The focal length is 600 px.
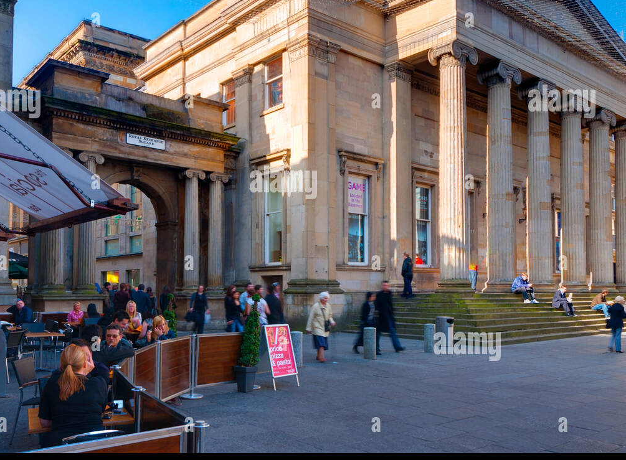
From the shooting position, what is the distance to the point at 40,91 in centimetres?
2057

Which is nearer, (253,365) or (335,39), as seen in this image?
(253,365)

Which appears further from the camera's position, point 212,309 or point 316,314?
point 212,309

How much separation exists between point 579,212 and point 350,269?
13.5 m

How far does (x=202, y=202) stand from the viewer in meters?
24.7

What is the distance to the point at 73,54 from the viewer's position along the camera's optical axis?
35.4m

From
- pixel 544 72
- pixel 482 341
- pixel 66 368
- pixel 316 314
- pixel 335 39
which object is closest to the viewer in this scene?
pixel 66 368

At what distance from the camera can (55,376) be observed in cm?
567

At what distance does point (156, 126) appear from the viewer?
21.6 metres

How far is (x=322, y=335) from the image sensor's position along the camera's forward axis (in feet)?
49.4

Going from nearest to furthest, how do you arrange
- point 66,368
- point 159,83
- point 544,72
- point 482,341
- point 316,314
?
point 66,368 → point 316,314 → point 482,341 → point 544,72 → point 159,83

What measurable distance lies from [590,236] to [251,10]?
21.6m

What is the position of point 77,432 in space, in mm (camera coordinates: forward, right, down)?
(5378, -2120, 1827)

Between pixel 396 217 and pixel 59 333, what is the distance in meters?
14.3

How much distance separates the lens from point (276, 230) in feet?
79.6

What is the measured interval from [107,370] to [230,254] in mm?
18309

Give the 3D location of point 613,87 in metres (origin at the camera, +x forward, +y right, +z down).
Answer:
(32.96, 16.09, -7.68)

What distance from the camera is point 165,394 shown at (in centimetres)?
914

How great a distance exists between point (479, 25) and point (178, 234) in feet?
48.1

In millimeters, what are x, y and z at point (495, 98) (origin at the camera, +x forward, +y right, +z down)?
(25518, 7639, -5522)

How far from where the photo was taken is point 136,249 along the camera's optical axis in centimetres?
3388

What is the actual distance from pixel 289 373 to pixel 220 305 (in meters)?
12.2
